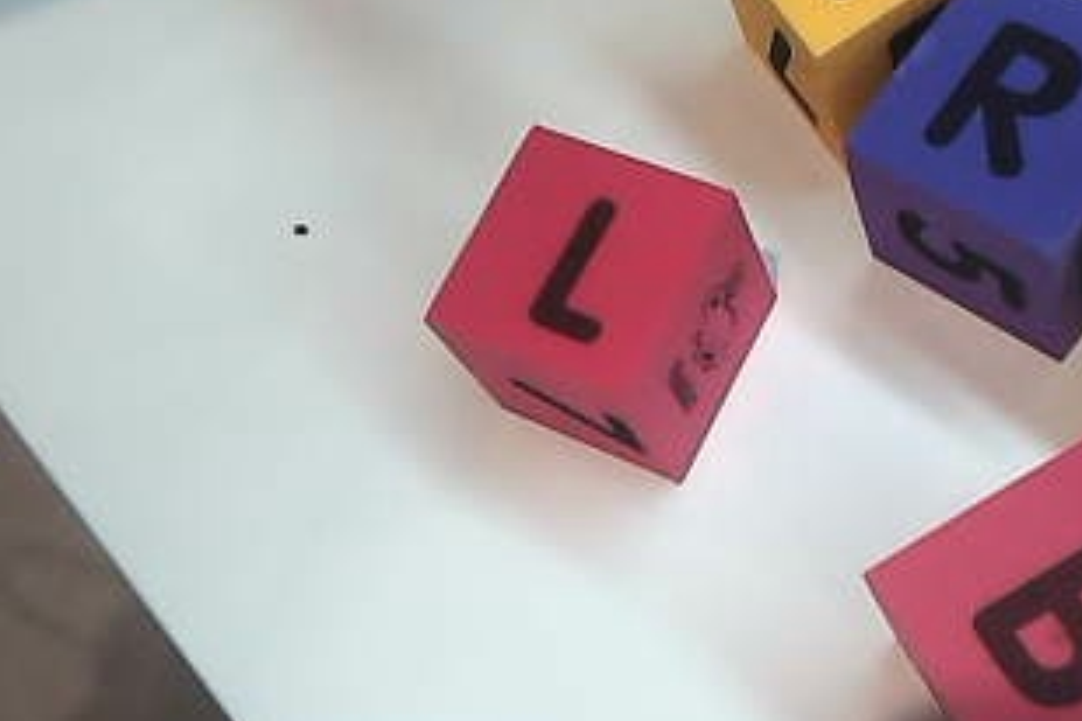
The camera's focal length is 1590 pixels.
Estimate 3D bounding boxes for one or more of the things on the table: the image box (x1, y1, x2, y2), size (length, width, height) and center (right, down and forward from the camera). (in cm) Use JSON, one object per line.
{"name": "red letter block", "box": [427, 126, 774, 480], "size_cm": [5.5, 5.3, 5.1], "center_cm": [1.7, -0.8, 35.1]}

